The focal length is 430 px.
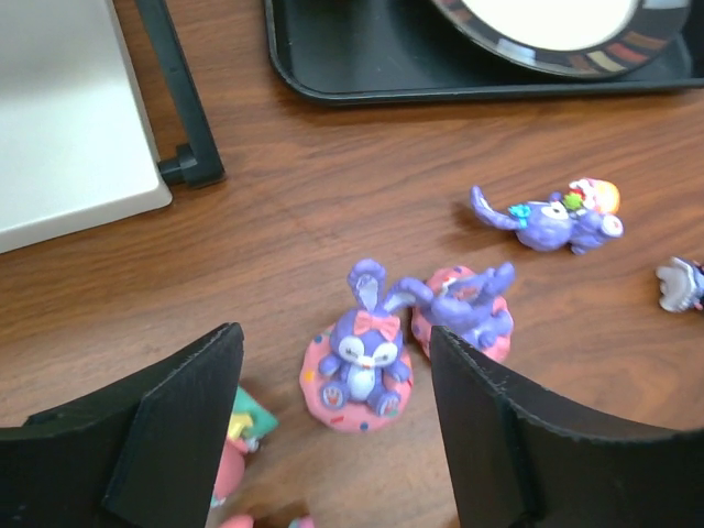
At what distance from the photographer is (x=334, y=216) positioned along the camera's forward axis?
268mm

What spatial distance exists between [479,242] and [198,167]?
17.6 centimetres

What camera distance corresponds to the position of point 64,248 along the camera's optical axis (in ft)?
0.80

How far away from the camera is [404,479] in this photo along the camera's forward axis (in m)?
0.24

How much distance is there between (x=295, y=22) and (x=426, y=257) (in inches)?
7.38

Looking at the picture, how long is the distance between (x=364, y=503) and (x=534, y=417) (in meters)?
0.19

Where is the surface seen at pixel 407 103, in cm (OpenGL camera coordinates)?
(3.3, 11.3, -29.4)

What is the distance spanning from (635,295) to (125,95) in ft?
1.11

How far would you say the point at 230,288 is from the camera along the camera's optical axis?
250 mm

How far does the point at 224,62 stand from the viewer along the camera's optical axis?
0.28 meters

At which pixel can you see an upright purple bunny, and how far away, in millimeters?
(353, 370), 215 millimeters

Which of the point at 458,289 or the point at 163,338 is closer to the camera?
the point at 458,289

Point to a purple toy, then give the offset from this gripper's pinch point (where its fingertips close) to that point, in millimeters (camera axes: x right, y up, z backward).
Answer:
(549,220), offset (120, 52, -102)

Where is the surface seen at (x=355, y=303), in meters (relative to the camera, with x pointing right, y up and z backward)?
(-0.002, -0.021, -0.257)

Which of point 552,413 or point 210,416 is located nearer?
point 552,413

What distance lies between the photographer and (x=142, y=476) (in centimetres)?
7.8

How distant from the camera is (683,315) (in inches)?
11.21

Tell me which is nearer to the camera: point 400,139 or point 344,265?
point 344,265

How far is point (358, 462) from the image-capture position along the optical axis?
23.7cm
